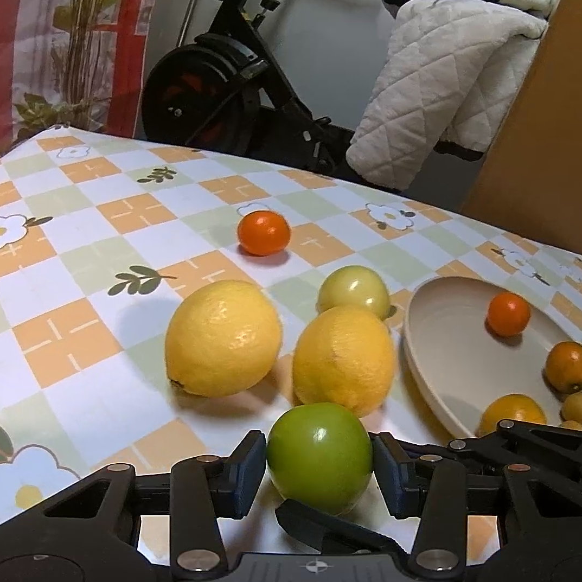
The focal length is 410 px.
Prompt: Which one is deeper in the image, the green apple or the pale yellow-green fruit? Use a full sentence.
Response: Given the pale yellow-green fruit and the green apple, the farther one from the lens is the pale yellow-green fruit.

Prompt: For a two-finger grasp, how wide is the lone mandarin? Use a full sentence.
Response: The estimated width of the lone mandarin is 4.2 centimetres.

Prompt: camera to the lone mandarin distance pls
Use a full sentence.
Response: In this image, the depth of the lone mandarin is roughly 28.9 centimetres.

Prompt: So which is further, the table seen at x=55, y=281 or the beige plate? Use a full sentence.
Response: Of the table and the beige plate, the one farther from the camera is the beige plate.

